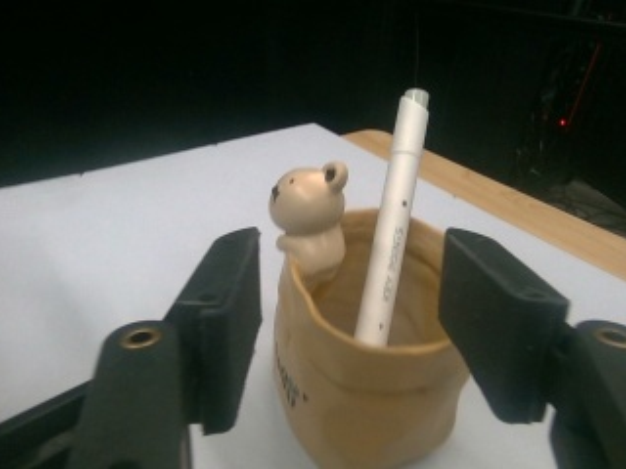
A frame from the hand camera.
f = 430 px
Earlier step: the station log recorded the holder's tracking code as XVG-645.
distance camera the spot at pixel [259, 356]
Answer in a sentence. The distance between the lens and the spot at pixel [259, 356] is 0.209 metres.
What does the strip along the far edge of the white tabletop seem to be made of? Light-coloured wood
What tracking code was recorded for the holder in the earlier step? XVG-645
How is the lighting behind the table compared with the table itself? The background is very dark, while the table is much brighter.
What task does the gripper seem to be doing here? It seems to be picking up or placing a pen at the cup.
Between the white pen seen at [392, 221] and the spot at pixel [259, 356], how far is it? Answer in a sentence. The white pen seen at [392, 221] lies at a distance from the spot at pixel [259, 356] of about 0.098 metres.
